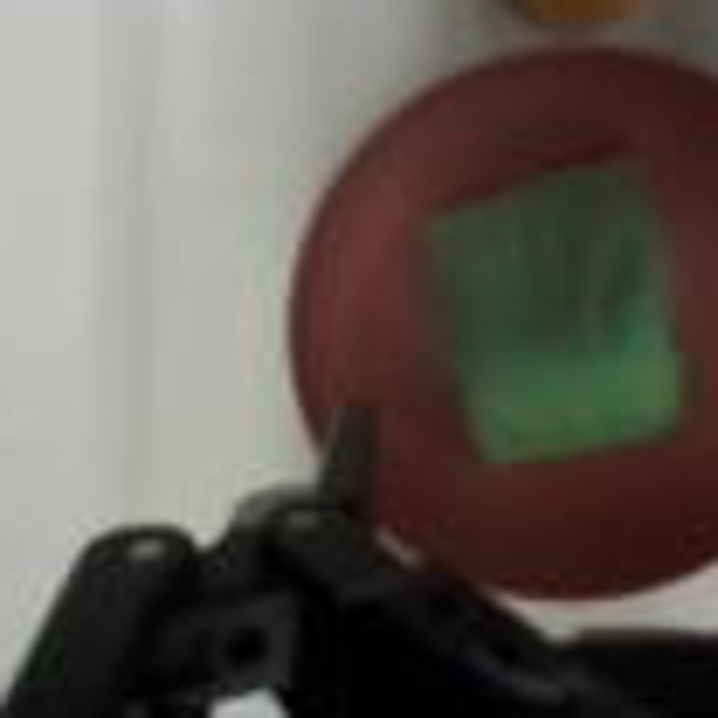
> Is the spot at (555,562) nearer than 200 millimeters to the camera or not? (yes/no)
no
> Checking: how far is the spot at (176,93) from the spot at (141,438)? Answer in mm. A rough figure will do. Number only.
134
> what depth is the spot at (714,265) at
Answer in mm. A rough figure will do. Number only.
282
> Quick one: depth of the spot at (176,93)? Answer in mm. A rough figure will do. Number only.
310
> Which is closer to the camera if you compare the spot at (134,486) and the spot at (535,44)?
spot at (535,44)
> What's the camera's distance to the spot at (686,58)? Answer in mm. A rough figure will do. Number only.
282
